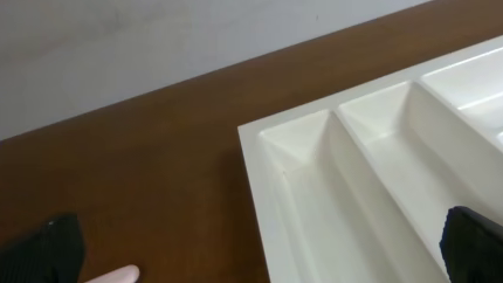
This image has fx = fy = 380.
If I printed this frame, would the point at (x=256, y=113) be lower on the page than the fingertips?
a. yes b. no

b. no

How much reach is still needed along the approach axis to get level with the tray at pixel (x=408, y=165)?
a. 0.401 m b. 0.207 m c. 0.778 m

b. 0.207 m

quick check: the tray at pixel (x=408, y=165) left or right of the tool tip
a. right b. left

a. right

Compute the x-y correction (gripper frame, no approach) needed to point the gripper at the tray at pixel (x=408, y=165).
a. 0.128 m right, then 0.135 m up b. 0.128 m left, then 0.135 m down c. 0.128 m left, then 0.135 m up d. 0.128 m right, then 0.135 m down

d. 0.128 m right, then 0.135 m down

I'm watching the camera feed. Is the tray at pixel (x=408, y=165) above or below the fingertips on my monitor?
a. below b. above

b. above

